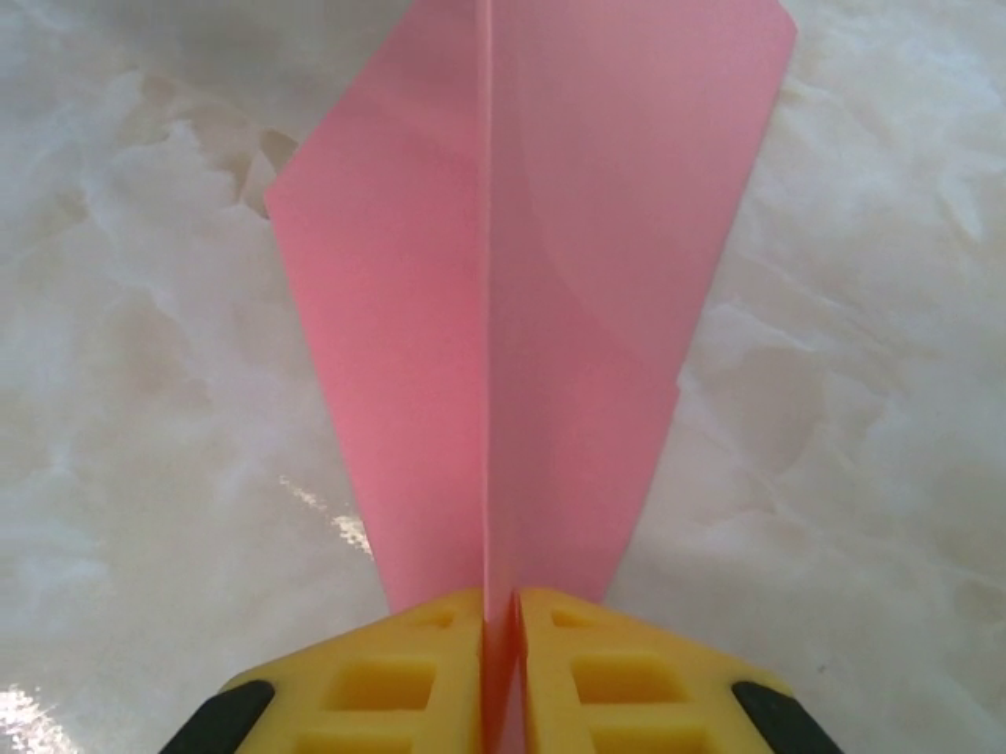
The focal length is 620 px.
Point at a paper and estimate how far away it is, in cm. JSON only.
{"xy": [505, 215], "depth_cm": 13.4}
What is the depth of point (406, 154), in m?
0.140
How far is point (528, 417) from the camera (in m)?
0.118
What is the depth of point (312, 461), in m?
0.116
